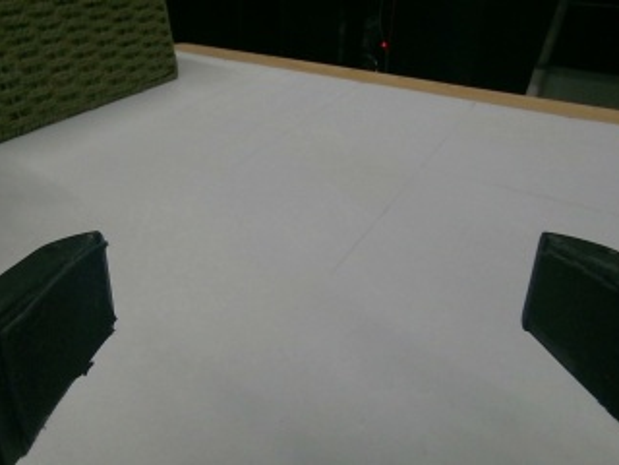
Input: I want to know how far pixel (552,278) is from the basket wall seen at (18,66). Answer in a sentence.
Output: I get 0.419 metres.
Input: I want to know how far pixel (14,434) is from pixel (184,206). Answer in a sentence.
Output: I get 0.222 metres.
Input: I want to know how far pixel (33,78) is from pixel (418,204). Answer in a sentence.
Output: I get 0.344 metres.
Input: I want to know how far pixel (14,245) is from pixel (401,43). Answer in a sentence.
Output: I get 1.823 metres.
